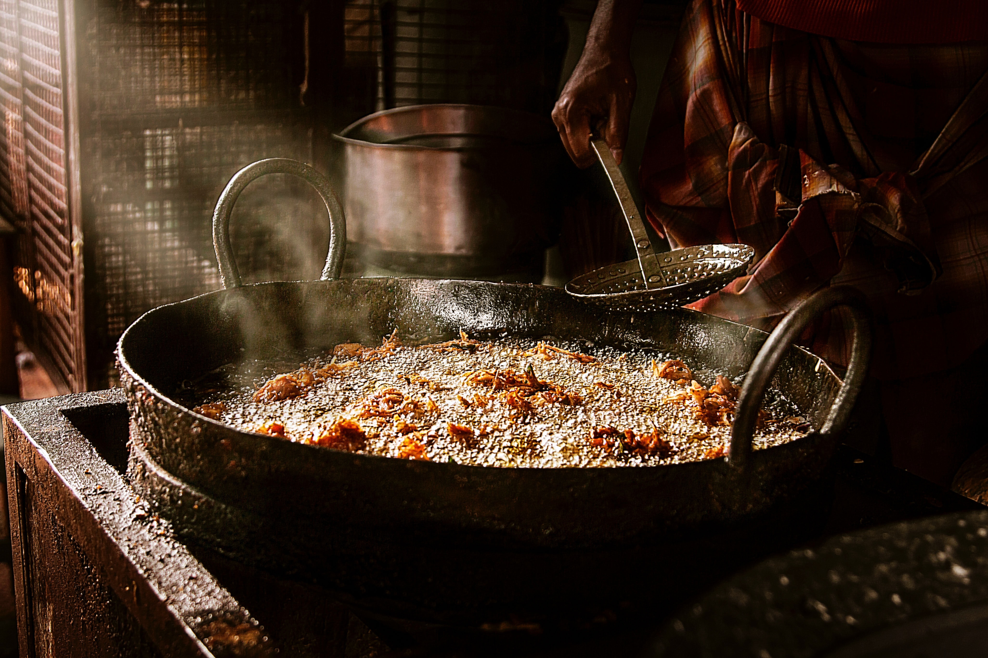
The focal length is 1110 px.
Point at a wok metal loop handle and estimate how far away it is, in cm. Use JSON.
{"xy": [782, 347], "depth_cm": 88.9}
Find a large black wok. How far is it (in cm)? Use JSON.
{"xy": [450, 502], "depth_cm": 89.3}
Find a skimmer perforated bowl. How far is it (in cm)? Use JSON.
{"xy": [675, 274], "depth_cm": 133.7}
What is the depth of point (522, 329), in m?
1.494
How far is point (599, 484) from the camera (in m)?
0.881
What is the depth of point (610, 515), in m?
0.892
